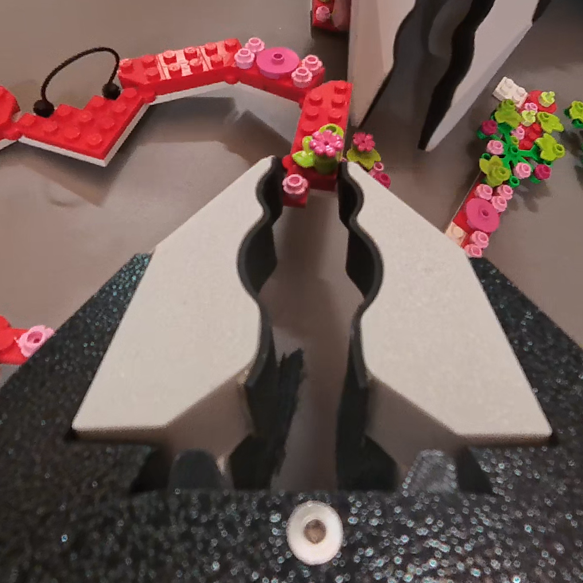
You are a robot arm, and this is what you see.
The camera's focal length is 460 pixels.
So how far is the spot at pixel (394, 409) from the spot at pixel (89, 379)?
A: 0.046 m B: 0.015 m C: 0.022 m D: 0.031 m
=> A
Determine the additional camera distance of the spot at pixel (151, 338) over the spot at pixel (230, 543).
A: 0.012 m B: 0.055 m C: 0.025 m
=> C
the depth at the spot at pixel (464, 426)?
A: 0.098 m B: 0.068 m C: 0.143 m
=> B
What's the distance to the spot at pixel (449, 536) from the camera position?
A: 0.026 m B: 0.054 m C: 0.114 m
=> B
